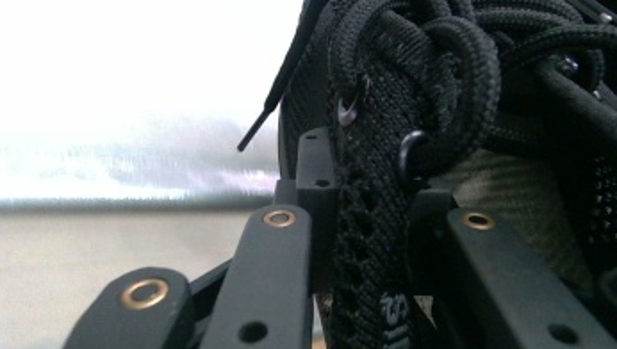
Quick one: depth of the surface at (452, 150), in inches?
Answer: ~2.9 inches
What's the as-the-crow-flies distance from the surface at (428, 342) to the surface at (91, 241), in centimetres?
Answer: ~31.4 centimetres
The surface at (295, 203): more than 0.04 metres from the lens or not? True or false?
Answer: true
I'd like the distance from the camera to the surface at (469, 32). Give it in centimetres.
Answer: ~7.5 centimetres
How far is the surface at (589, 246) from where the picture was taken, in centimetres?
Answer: ~9.4 centimetres
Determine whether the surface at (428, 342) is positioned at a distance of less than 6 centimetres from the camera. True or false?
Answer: false
